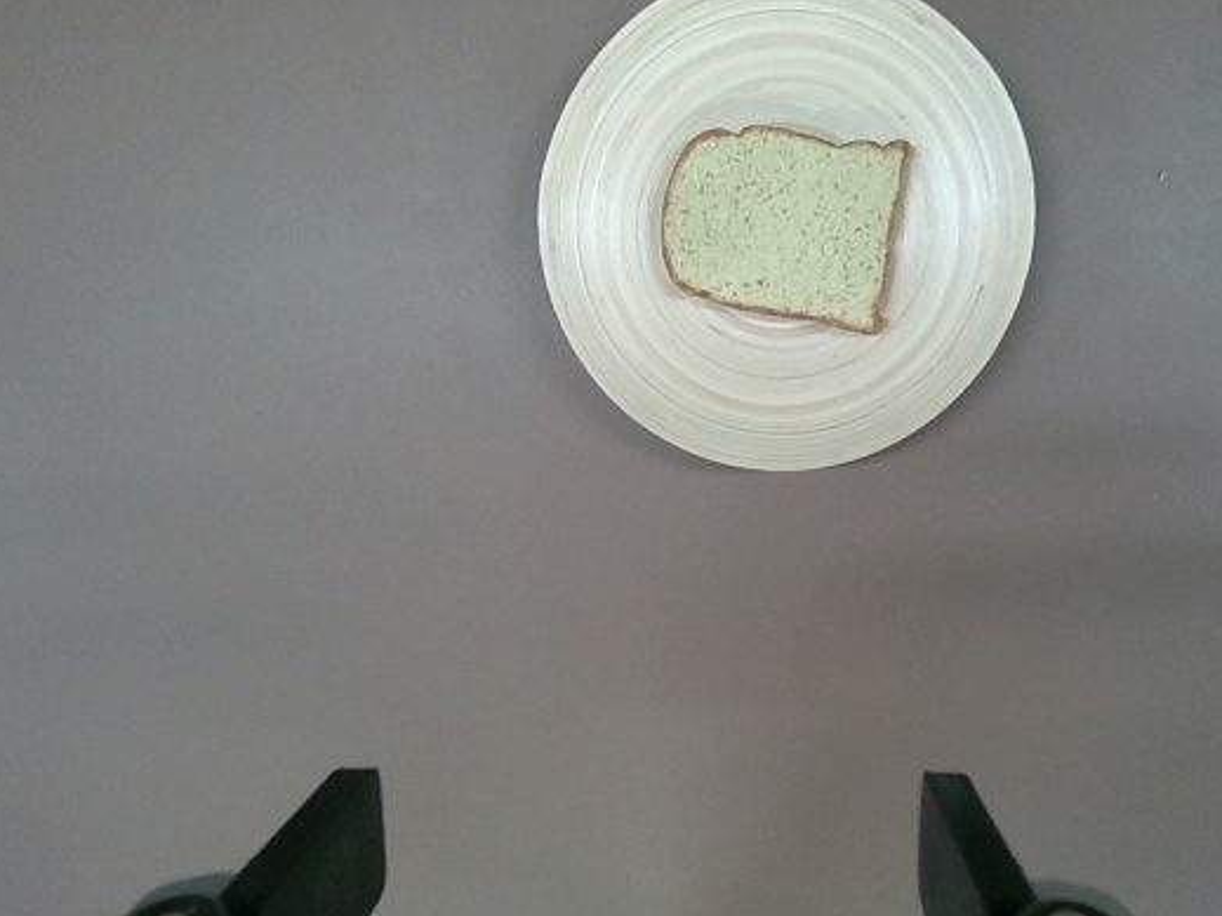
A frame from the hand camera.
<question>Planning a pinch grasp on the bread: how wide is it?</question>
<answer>5.7 inches</answer>
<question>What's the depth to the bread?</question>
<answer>22.3 inches</answer>
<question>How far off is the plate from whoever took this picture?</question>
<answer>23.2 inches</answer>
